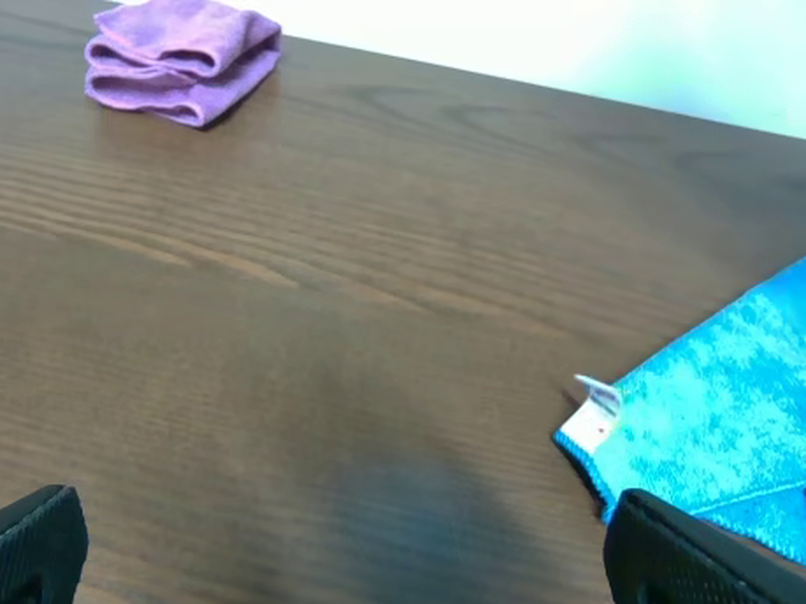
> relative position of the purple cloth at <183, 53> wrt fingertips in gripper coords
It needs 0.113 m to the left, 0.063 m up and 0.373 m forward.
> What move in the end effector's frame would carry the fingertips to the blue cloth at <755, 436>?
Using the gripper's own axes, the move from the fingertips to the blue cloth at <755, 436> is 0.213 m to the right, 0.110 m down and 0.163 m forward.
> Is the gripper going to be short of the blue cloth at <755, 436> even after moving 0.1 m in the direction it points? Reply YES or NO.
YES.
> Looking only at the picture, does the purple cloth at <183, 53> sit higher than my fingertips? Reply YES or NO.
YES.
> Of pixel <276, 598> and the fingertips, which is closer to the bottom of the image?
Pixel <276, 598> is nearer the bottom of the image than the fingertips.
